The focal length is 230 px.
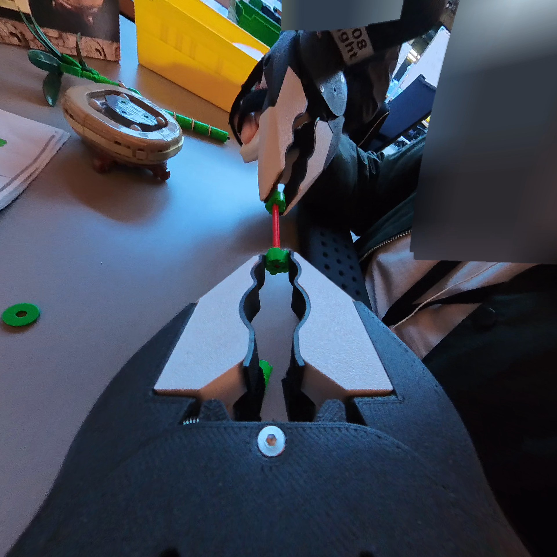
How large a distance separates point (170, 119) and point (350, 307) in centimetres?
29.5

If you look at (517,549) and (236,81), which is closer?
(517,549)

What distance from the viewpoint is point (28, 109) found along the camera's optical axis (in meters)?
0.245

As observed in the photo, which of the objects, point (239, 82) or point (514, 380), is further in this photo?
point (239, 82)

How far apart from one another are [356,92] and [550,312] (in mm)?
1023

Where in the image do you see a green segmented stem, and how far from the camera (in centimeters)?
[199, 124], 36.7 centimeters

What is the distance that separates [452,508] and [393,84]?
14.526 ft

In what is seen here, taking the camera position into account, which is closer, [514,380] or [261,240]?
[514,380]

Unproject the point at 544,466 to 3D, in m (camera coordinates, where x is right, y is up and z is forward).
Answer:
(0.177, -0.126, 0.156)

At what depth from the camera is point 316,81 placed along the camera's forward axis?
19.2 cm

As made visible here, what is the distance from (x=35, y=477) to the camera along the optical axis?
4.54 inches

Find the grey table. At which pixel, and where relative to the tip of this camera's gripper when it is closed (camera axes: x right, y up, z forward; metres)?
(120, 256), offset (-0.135, 0.005, 0.048)

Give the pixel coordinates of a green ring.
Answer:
(20, 314)

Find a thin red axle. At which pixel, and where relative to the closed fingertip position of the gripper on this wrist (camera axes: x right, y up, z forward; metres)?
[275,226], offset (-0.001, 0.022, 0.012)

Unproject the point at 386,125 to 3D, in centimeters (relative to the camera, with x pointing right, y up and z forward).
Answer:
(52.0, 73.8, 112.7)

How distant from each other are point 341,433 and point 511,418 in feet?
0.686

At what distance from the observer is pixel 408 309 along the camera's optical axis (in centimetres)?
26.6

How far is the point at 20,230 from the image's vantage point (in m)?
0.176

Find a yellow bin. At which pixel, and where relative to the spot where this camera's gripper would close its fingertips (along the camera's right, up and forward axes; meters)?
(193, 45), offset (-0.145, 0.384, 0.247)

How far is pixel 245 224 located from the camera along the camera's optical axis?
30.4cm

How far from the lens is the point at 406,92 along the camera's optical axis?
1161 mm

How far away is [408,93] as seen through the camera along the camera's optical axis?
44.63 inches
